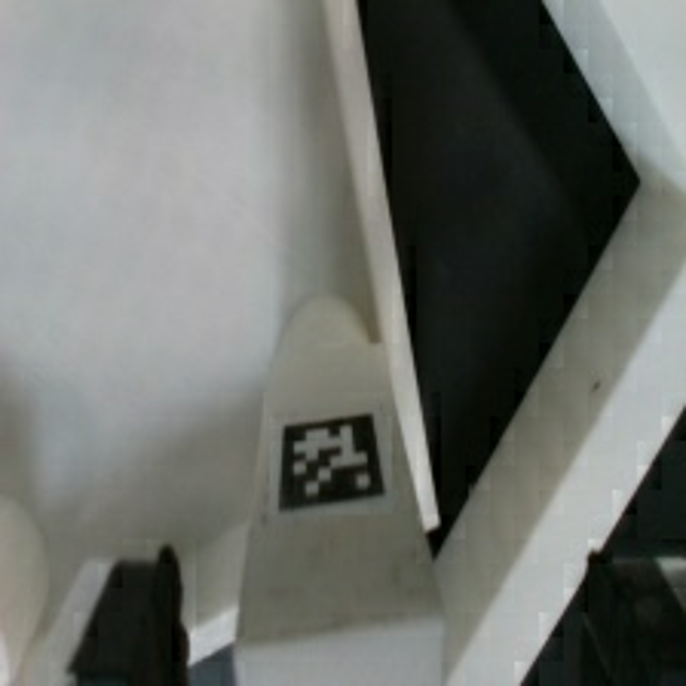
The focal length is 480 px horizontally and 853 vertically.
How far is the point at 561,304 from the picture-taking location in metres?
0.162

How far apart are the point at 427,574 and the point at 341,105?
0.292 ft

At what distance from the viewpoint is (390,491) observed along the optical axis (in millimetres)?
89

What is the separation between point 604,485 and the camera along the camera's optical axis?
144mm

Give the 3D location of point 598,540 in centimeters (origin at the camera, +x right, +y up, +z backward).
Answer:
(7.6, -3.5, -14.7)

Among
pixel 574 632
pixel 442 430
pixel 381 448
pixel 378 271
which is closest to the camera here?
pixel 381 448

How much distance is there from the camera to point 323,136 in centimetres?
14.1

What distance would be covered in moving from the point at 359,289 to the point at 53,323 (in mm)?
92

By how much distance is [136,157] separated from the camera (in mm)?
138

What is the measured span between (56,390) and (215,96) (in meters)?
0.072

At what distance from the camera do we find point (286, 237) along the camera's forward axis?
0.146 m

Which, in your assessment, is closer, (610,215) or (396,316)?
(396,316)

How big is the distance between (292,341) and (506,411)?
77 mm

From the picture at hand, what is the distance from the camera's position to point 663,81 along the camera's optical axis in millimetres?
122

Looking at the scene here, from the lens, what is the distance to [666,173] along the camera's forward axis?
0.140 metres

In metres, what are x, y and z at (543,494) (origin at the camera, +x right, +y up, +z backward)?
(0.060, -0.027, -0.148)

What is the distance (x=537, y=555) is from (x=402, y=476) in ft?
0.252

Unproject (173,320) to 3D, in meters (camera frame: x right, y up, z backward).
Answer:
(-0.054, 0.003, -0.148)

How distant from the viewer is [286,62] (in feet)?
0.448

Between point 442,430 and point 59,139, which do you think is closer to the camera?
point 59,139

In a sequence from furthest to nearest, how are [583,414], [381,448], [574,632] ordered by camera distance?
[574,632]
[583,414]
[381,448]

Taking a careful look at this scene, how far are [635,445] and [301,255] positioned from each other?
10.3 cm

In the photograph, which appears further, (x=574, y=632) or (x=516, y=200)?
(x=574, y=632)
